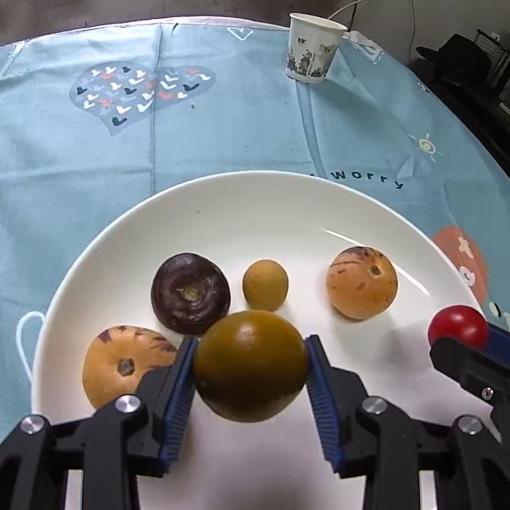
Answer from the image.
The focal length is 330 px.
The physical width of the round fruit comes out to 0.038 m.
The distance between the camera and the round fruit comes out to 0.095 m.
